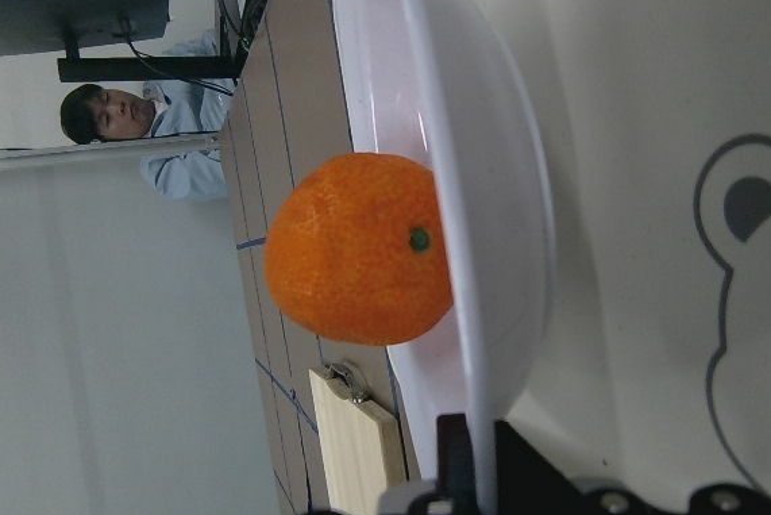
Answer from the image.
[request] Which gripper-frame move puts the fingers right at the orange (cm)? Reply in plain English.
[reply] The fingertips need to go 3.0 centimeters to the left, 5.2 centimeters up and 0.8 centimeters back.
